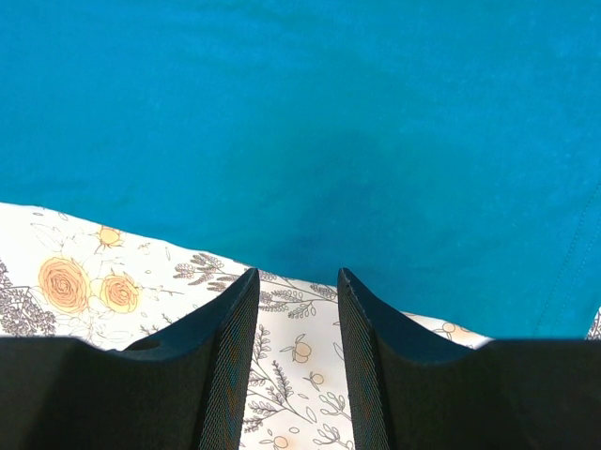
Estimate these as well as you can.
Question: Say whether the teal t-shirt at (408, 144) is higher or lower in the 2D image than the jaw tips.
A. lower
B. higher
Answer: B

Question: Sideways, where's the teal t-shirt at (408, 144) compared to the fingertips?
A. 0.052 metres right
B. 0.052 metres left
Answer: A

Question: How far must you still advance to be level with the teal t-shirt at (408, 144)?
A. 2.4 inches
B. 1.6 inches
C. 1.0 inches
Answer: A

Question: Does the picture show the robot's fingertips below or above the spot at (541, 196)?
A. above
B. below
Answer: B

